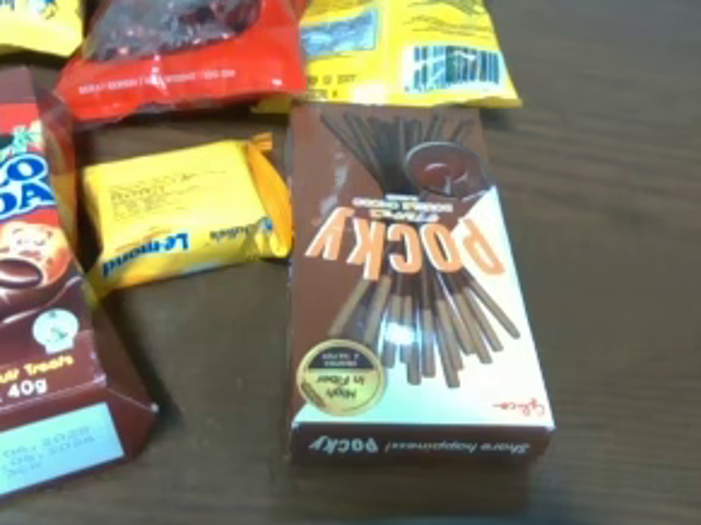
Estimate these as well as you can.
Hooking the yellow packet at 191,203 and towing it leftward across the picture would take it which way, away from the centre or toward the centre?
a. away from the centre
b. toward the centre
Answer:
a. away from the centre
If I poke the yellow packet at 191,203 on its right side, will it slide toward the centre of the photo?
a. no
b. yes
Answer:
a. no
